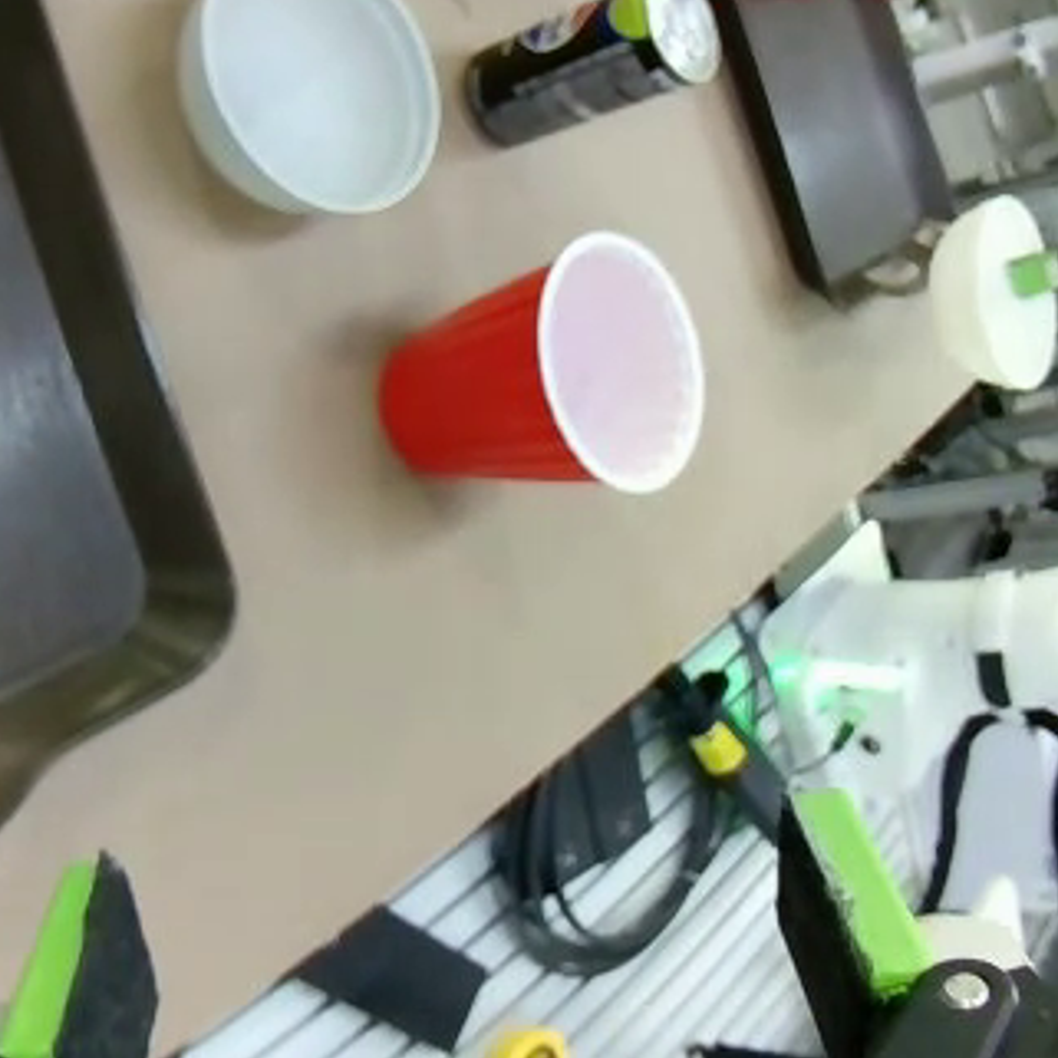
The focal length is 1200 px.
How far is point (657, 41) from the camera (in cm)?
47.6
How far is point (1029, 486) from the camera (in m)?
2.41
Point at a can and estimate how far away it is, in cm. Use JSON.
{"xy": [644, 41], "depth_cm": 47.7}
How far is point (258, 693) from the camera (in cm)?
43.4
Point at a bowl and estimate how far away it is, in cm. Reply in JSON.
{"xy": [308, 67], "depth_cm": 47.9}
